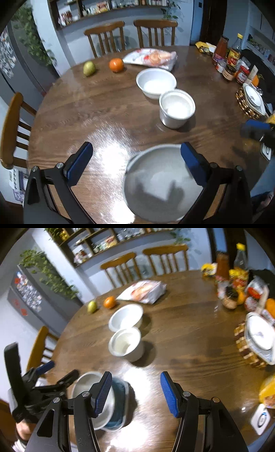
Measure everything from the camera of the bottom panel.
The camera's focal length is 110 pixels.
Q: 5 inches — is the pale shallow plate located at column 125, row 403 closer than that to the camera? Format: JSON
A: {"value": false}
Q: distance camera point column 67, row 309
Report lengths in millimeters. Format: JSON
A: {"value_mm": 1145}
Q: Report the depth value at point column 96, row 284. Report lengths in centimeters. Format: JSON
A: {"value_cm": 130.8}
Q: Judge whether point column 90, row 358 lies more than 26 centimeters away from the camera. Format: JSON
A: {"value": true}
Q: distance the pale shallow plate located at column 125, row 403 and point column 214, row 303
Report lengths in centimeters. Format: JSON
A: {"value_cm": 43.2}
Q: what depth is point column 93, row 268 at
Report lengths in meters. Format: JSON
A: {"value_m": 1.081}
